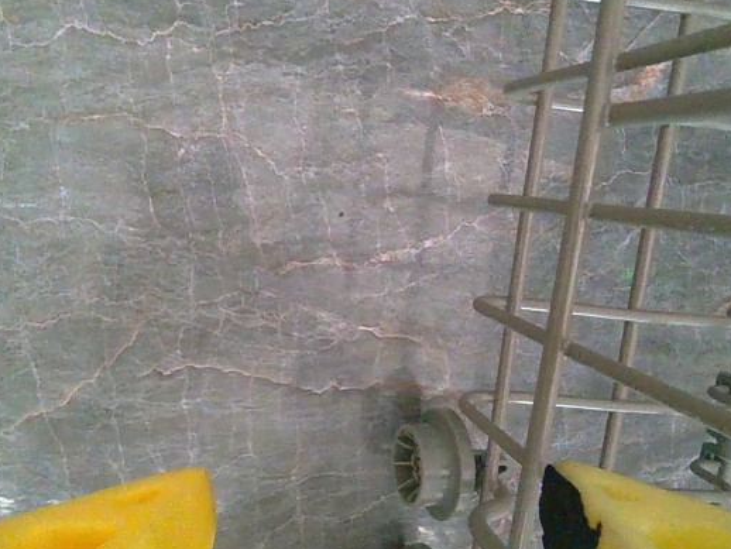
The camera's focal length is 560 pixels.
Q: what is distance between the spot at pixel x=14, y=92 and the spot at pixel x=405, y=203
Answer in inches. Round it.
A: 5
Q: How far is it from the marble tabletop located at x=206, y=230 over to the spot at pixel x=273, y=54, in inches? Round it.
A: 2
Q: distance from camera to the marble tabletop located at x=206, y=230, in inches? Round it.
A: 7
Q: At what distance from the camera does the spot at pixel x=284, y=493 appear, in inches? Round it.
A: 7
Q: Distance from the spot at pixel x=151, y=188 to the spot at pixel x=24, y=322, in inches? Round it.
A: 2
